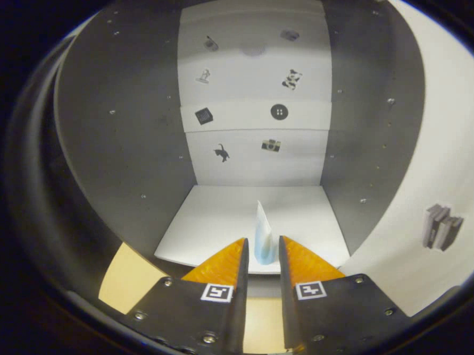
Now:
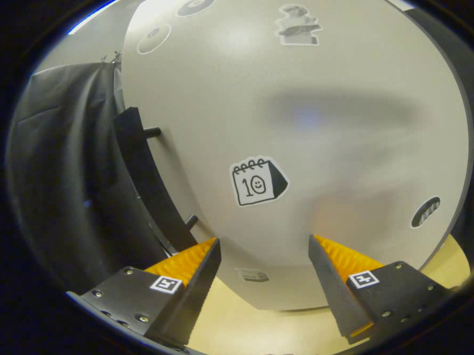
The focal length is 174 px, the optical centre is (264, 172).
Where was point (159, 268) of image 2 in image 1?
on the gripper
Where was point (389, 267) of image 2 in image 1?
on the gripper
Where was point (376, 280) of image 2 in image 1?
on the gripper
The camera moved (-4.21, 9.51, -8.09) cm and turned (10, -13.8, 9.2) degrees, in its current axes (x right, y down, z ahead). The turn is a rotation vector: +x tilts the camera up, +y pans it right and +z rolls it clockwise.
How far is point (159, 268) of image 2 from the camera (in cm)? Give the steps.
Match in image 1: it moves with the camera, so can't triangulate
Depth ≈ 7.9 cm
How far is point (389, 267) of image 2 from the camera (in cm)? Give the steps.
Match in image 1: it moves with the camera, so can't triangulate
Depth ≈ 6.4 cm
